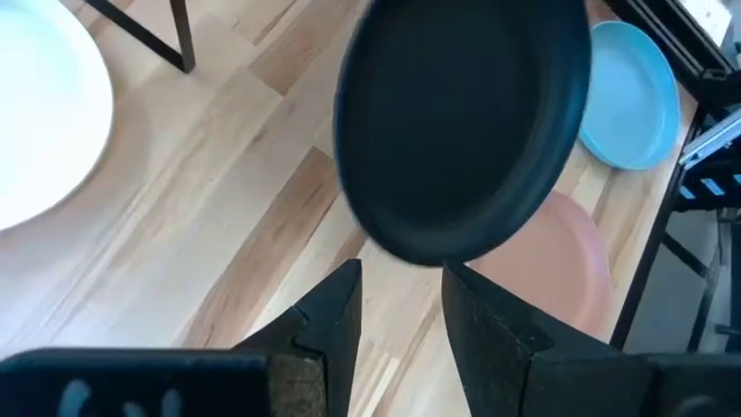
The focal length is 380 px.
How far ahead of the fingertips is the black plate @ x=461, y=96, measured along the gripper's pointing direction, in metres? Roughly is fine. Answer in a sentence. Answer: The forward distance from the fingertips along the gripper's pointing direction to the black plate @ x=461, y=96 is 0.15 metres.
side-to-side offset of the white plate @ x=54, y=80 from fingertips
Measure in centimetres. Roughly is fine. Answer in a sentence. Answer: The side-to-side move that centers the gripper on the white plate @ x=54, y=80 is 24 centimetres to the left.
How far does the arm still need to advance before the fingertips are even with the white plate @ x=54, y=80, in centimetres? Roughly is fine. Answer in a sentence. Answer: Looking down the gripper's axis, the fingertips are behind the white plate @ x=54, y=80 by 19 centimetres.
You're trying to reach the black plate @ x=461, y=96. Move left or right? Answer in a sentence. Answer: For alignment with the black plate @ x=461, y=96, the direction of travel is right.
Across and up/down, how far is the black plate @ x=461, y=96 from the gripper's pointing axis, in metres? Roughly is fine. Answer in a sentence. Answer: To line the gripper up with the black plate @ x=461, y=96 in its own frame, it should move 0.04 metres to the right and 0.04 metres up.
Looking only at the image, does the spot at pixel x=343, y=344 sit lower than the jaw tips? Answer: Yes.
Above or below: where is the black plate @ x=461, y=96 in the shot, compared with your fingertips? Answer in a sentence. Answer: The black plate @ x=461, y=96 appears above the fingertips in the shot.
